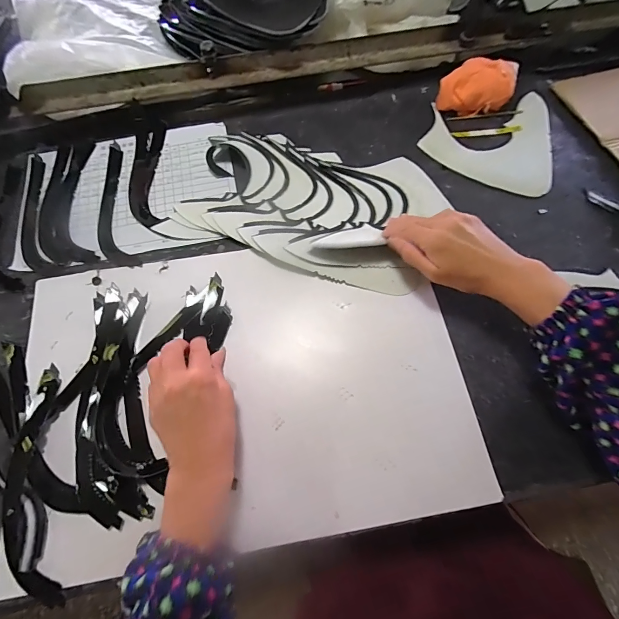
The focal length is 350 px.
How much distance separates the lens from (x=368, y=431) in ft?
1.14

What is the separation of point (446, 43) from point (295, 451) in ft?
2.01

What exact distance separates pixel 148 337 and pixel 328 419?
222 mm

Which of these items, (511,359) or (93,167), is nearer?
(511,359)

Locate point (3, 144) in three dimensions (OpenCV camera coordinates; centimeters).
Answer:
(-44.5, -24.0, 50.3)

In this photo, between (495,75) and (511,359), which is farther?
(495,75)

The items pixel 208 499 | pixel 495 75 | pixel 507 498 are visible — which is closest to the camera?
pixel 208 499

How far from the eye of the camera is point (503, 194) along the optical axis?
454 mm

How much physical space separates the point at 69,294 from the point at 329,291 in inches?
12.30

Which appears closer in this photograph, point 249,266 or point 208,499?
point 208,499

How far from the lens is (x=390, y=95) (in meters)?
0.55

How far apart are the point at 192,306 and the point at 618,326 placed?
41.0 cm

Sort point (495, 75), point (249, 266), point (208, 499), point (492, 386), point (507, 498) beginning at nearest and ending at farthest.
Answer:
point (208, 499), point (507, 498), point (492, 386), point (249, 266), point (495, 75)

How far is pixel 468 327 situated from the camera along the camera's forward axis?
15.14 inches

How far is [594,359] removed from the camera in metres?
0.29

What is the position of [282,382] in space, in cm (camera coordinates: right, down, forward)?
(-2.9, 7.8, 37.1)

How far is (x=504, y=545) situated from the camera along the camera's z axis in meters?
0.42

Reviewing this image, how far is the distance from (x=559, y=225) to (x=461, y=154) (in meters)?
0.16

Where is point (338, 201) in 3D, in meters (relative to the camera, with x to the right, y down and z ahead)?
(0.038, -0.141, 0.453)

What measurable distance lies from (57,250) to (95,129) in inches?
8.37

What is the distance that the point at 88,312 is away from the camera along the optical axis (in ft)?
1.32

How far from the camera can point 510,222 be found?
43.4 centimetres

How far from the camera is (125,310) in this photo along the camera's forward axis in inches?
15.73
